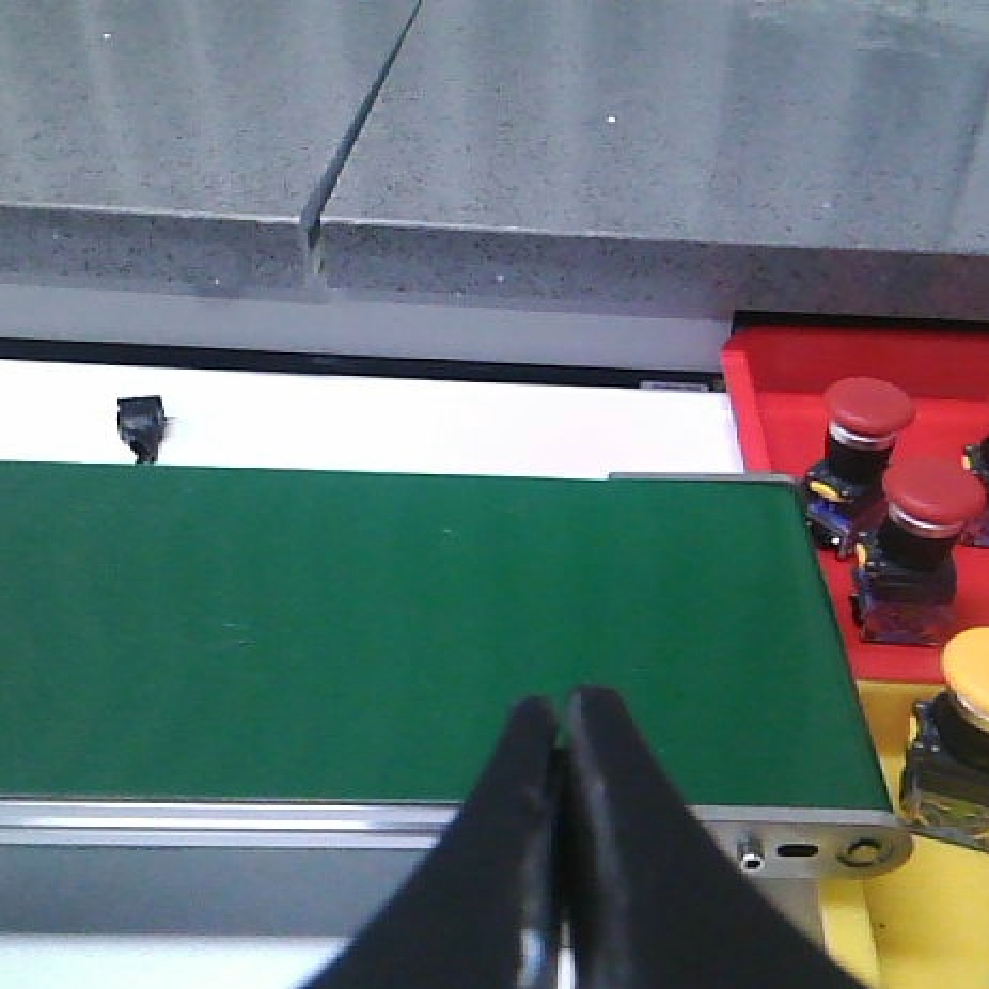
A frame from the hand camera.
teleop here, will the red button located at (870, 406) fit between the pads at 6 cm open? Yep.
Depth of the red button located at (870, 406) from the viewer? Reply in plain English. 44.7 cm, roughly.
